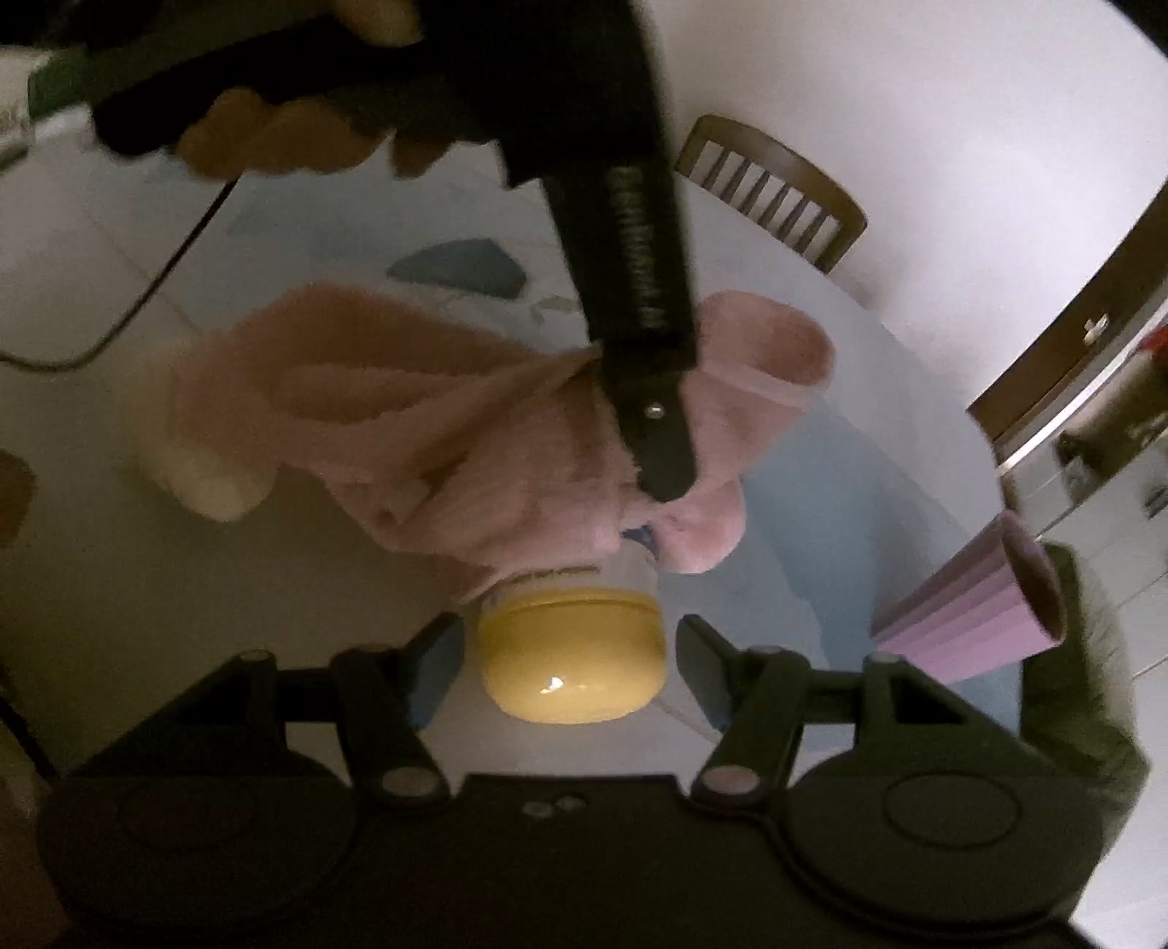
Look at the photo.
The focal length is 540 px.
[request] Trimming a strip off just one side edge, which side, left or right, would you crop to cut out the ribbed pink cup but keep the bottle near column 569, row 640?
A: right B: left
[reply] A
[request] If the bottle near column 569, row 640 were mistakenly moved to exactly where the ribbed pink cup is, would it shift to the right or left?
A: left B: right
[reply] B
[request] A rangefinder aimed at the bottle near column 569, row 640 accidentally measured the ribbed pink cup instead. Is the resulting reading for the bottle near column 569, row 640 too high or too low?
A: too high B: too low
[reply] A
